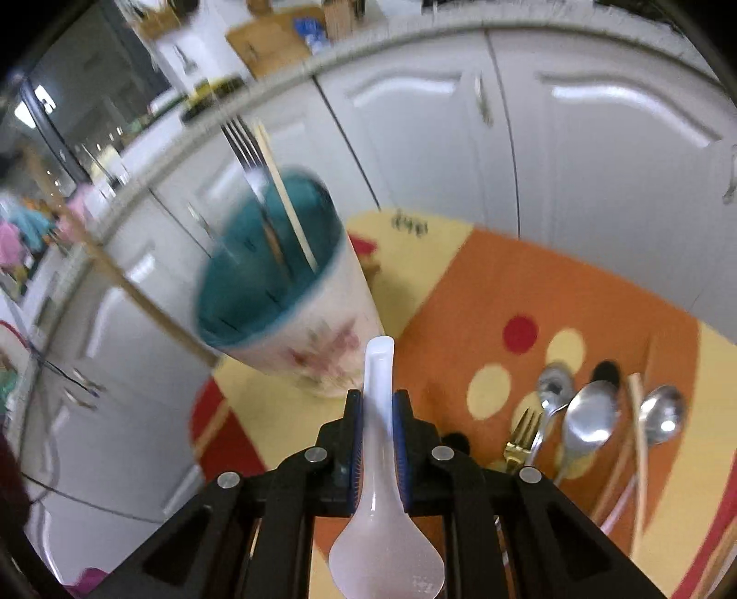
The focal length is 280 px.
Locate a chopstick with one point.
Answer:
(638, 437)

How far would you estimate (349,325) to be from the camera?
175mm

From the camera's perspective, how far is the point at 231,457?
239mm

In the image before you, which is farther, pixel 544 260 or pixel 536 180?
pixel 536 180

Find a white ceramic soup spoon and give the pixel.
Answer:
(384, 543)

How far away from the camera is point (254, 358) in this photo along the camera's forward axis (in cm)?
15.2

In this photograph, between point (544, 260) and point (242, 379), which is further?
point (242, 379)

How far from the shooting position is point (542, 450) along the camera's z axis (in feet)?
0.491

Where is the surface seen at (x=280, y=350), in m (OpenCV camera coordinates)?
(-0.049, 0.013, 0.149)

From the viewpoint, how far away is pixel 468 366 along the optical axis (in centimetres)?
20.4

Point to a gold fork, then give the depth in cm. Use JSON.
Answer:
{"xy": [520, 437], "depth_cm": 16.0}

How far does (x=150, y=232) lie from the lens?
42.7cm

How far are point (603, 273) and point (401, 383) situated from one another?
211 mm

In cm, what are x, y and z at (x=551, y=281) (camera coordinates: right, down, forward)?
(15.8, -4.0, 21.1)

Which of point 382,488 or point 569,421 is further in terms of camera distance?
point 569,421

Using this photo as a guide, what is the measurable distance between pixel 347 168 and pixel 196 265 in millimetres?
476

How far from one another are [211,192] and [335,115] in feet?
1.235

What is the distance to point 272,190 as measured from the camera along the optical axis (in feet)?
0.593

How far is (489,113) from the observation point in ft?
1.172

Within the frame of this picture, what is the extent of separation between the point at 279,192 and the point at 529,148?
1.469ft
